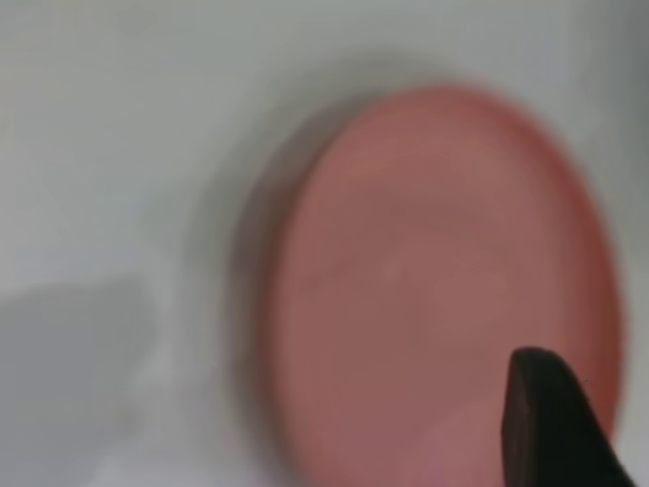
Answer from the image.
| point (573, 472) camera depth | 88 mm. |
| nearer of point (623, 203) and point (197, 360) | Point (197, 360). |
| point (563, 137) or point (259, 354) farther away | Point (563, 137). |
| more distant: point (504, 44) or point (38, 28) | Point (504, 44). |
